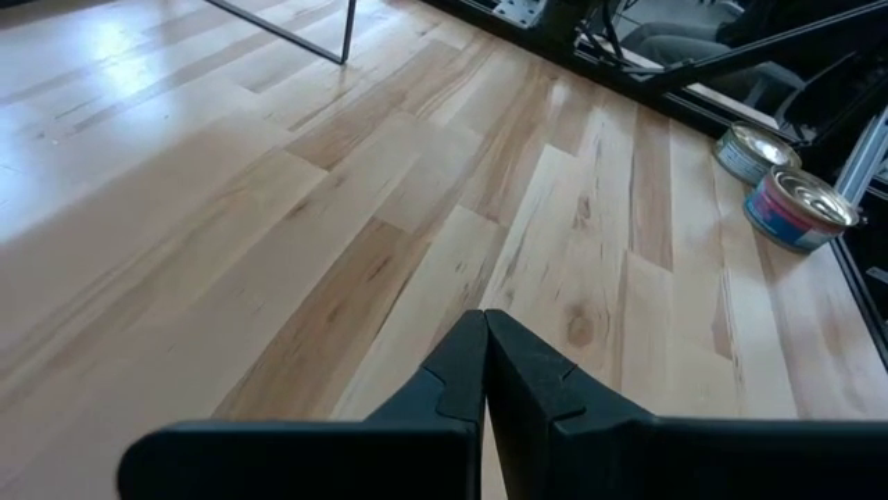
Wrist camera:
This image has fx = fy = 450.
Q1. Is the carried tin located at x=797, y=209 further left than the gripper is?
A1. No

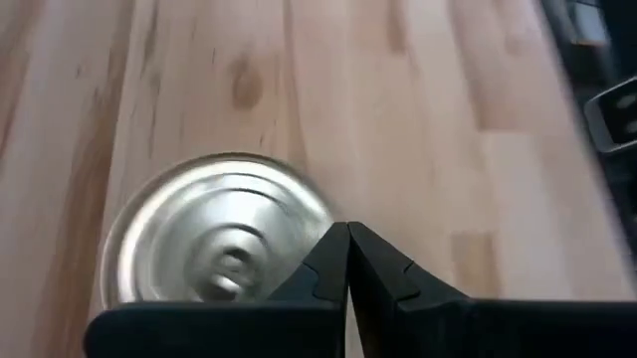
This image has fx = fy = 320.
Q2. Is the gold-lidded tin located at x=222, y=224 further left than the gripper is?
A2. Yes

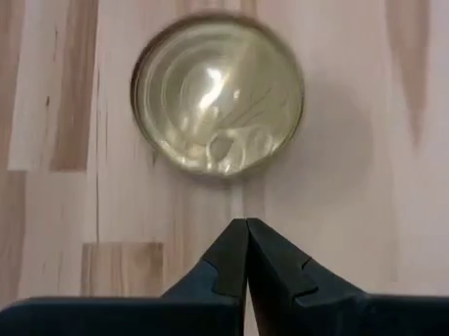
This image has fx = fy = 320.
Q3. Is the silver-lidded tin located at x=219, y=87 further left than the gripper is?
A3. Yes

